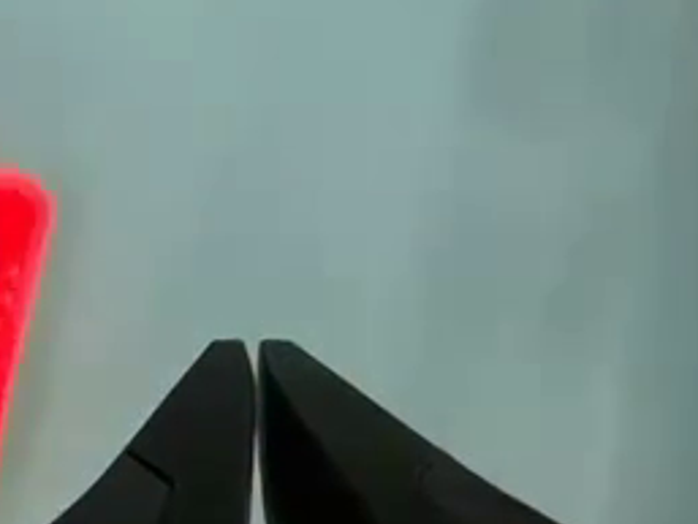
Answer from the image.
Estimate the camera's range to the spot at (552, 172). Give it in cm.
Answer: 28.7 cm
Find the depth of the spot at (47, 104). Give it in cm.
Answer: 23.9 cm
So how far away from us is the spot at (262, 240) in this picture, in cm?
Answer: 25.7 cm
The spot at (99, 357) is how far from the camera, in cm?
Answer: 24.1 cm
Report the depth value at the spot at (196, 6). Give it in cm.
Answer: 25.4 cm
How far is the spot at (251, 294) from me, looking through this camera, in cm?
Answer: 25.5 cm
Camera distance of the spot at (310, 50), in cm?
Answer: 26.4 cm
